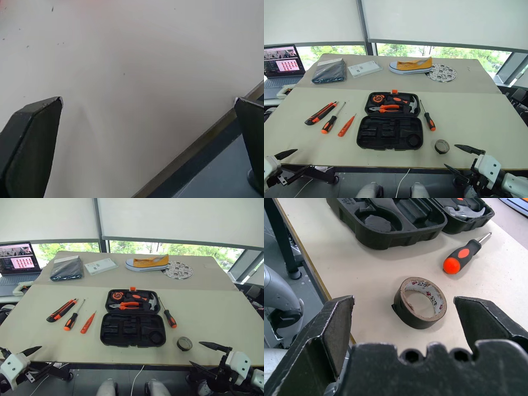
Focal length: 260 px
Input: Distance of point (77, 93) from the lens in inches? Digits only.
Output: 5.0
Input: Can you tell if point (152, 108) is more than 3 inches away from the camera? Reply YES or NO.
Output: YES
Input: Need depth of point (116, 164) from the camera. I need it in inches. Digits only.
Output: 4.3
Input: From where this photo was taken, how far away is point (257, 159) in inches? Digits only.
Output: 3.4
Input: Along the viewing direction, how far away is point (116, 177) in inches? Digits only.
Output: 4.2
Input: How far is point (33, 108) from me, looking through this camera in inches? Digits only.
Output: 3.2
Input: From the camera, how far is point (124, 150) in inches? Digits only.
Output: 4.4
